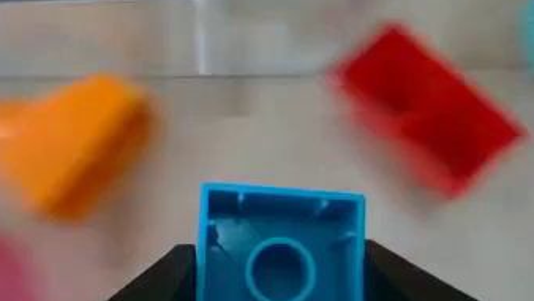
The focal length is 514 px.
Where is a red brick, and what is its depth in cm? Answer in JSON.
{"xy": [427, 105], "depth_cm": 17.8}
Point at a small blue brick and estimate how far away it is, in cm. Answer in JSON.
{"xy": [280, 271], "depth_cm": 10.0}
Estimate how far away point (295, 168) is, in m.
0.21
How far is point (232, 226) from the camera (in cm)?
10.1
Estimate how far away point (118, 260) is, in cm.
21.8
